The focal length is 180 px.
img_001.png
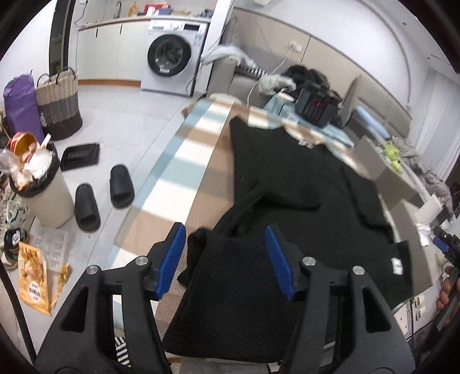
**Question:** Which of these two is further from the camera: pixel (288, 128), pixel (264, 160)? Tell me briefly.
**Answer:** For pixel (288, 128) versus pixel (264, 160), the deeper object is pixel (288, 128).

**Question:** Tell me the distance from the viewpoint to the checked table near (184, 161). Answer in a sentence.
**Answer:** The distance from the camera to the checked table near (184, 161) is 33.7 cm.

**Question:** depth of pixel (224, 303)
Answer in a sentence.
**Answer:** From where the picture was taken, pixel (224, 303) is about 15.6 cm away.

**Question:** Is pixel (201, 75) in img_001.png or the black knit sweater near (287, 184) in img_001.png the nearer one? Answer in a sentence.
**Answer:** Of pixel (201, 75) in img_001.png and the black knit sweater near (287, 184) in img_001.png, the camera is closer to the black knit sweater near (287, 184) in img_001.png.

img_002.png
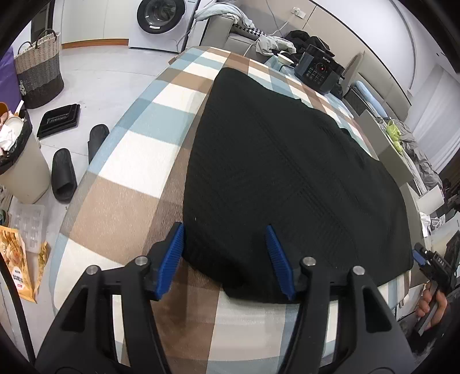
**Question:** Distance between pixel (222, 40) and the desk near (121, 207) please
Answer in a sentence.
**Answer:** A string stretched from pixel (222, 40) to the desk near (121, 207) would measure 154.6 cm.

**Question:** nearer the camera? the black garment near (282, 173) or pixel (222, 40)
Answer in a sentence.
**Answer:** Checking the black garment near (282, 173) against pixel (222, 40), the one with less depth is the black garment near (282, 173).

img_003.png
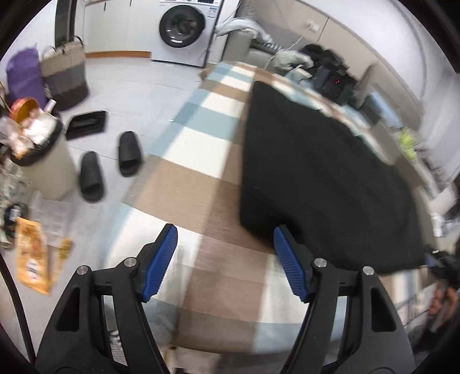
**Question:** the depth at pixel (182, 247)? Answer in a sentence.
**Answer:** Relative to the camera, pixel (182, 247) sits at a depth of 14.2 cm.

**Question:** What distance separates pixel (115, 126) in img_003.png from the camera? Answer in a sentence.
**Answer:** Pixel (115, 126) in img_003.png lies at roughly 86.7 cm from the camera.

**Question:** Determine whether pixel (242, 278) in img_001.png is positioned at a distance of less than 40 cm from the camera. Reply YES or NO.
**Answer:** YES

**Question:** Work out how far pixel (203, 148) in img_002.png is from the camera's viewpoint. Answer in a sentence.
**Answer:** Pixel (203, 148) in img_002.png appears at a camera distance of 16.3 cm.

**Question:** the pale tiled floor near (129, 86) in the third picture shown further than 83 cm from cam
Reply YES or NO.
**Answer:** YES

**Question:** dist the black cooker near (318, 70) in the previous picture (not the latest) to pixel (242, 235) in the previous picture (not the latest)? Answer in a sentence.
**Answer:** The 3D distance between the black cooker near (318, 70) in the previous picture (not the latest) and pixel (242, 235) in the previous picture (not the latest) comes to 103.7 cm.

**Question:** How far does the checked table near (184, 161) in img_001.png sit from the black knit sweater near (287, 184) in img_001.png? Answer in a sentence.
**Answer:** The segment joining the black knit sweater near (287, 184) in img_001.png and the checked table near (184, 161) in img_001.png has a length of 20.7 cm.

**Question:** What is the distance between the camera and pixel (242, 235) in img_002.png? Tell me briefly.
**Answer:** Pixel (242, 235) in img_002.png is at a depth of 13.3 cm.

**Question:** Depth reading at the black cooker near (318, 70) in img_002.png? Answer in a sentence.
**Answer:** The depth of the black cooker near (318, 70) in img_002.png is 74.1 cm.

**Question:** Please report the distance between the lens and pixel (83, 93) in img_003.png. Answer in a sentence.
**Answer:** Pixel (83, 93) in img_003.png appears at a camera distance of 91.0 cm.

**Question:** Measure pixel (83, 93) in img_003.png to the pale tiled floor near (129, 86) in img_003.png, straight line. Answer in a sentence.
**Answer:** As the crow flies, pixel (83, 93) in img_003.png to the pale tiled floor near (129, 86) in img_003.png is 40.0 cm.

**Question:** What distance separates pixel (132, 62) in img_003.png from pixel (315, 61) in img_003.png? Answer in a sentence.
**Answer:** The straight-line distance between pixel (132, 62) in img_003.png and pixel (315, 61) in img_003.png is 197.5 cm.

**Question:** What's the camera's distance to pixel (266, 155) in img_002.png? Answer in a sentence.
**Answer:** From where the picture was taken, pixel (266, 155) in img_002.png is about 19.6 cm away.

